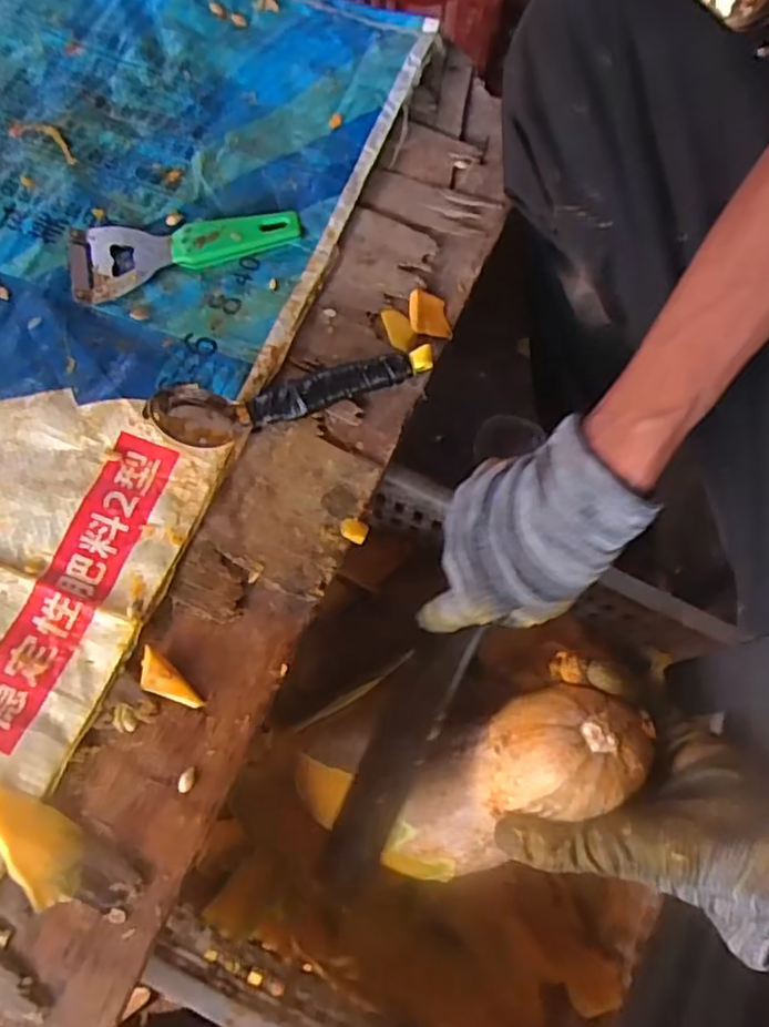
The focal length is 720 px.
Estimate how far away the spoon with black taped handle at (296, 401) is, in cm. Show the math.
Opposite edges: (144, 417), (412, 377)
Real size ≈ 15.9 cm
Apparent size = √((412 - 144)² + (417 - 377)²) = 271 px
Distance from the camera = focal length × real size / apparent size = 720 × 15.9 / 271 = 42.2 cm
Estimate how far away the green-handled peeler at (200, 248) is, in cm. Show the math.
Opposite edges: (69, 270), (302, 236)
Real size ≈ 15.3 cm
Apparent size = √((302 - 69)² + (270 - 236)²) = 235 px
Distance from the camera = focal length × real size / apparent size = 720 × 15.3 / 235 = 46.9 cm
